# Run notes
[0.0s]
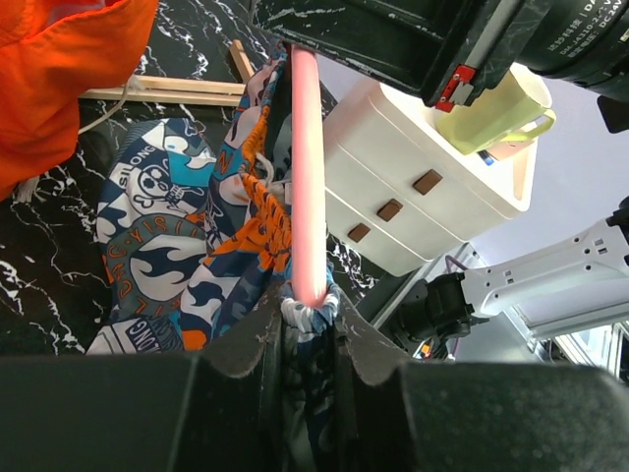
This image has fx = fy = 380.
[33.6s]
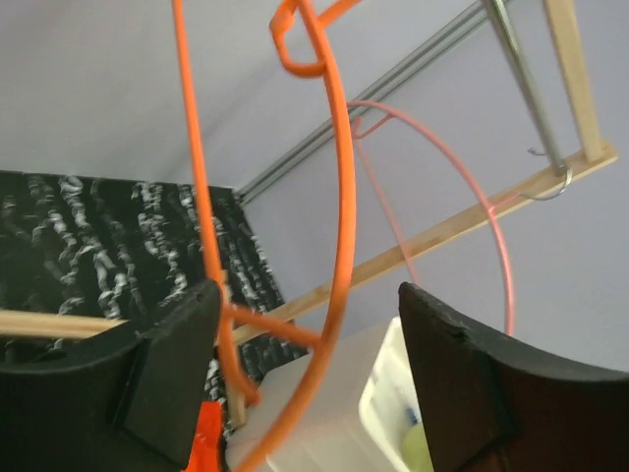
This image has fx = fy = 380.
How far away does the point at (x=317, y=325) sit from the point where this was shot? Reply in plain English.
Its depth is about 85.7 centimeters.

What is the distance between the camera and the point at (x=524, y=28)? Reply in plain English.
65.0 centimeters.

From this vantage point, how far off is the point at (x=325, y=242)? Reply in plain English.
Around 86.9 centimeters.

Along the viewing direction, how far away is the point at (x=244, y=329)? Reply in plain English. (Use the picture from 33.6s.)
Estimated at 63.4 centimeters.

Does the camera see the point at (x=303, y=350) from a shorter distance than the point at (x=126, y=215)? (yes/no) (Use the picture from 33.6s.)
no

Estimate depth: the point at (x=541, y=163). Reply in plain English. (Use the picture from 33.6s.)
About 64.9 centimeters.

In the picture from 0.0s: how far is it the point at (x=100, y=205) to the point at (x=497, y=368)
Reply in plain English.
49.8 centimeters

